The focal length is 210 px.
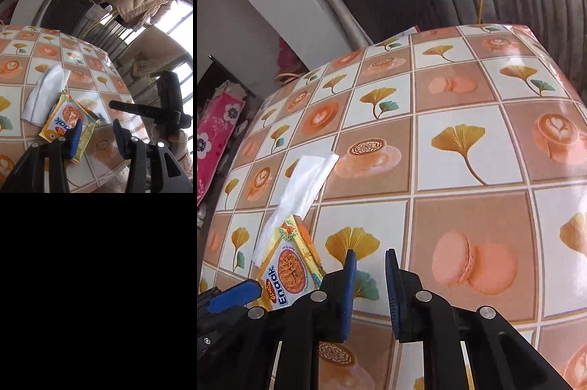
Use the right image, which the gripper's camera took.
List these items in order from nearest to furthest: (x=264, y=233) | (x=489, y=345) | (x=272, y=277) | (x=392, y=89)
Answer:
(x=489, y=345) < (x=272, y=277) < (x=264, y=233) < (x=392, y=89)

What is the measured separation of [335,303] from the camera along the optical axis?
73mm

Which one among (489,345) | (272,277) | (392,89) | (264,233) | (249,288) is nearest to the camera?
(489,345)

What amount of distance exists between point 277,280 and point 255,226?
108 mm

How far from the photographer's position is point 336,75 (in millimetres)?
340

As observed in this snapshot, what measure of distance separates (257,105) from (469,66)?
254.2 cm

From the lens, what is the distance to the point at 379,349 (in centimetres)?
12.0

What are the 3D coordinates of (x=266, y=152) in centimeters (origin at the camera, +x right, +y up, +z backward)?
(-21.2, 7.7, -30.2)

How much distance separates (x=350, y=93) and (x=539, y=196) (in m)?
0.280

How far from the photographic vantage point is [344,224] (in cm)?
18.0

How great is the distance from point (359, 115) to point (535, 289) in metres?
0.258

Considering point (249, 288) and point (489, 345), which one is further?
point (249, 288)

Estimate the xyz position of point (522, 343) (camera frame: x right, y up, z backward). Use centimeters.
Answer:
(4.5, -4.8, -4.5)

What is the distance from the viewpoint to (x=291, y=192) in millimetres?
217

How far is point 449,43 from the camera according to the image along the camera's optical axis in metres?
0.272

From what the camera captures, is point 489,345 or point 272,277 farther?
point 272,277

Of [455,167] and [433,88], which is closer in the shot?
[455,167]

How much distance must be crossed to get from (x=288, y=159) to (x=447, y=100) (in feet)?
0.726

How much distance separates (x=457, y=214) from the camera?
0.149 meters

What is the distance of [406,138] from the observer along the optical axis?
202 mm

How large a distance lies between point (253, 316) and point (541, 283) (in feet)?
0.538

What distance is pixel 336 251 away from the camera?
170 millimetres

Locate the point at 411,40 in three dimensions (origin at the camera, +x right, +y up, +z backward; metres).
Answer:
(0.045, 0.301, -0.317)
